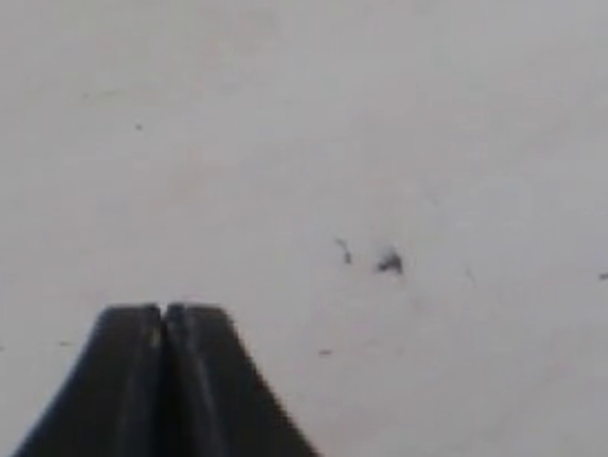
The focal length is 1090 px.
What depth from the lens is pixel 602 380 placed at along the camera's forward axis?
1.103 ft

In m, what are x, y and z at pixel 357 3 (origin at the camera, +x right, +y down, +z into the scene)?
(0.018, -0.073, 0.356)

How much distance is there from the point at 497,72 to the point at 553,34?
2.4 cm

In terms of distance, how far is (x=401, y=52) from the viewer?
354mm

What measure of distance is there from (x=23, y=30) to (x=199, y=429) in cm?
26.4

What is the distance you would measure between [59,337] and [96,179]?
4.8 centimetres

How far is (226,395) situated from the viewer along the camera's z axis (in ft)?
0.318

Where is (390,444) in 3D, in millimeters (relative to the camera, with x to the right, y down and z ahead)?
(23, 59, 320)

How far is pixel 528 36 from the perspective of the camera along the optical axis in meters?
0.363

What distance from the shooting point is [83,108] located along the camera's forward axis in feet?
1.080

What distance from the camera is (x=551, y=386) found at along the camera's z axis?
1.091ft

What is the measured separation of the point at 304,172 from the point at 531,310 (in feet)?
0.250

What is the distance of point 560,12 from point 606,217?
6.9 centimetres

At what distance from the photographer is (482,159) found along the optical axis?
348 mm

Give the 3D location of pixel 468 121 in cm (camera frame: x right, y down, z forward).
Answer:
(5.1, -3.4, 35.0)

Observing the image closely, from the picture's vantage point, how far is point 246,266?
0.324 m

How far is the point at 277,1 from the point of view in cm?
35.1

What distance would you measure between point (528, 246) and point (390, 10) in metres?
0.086
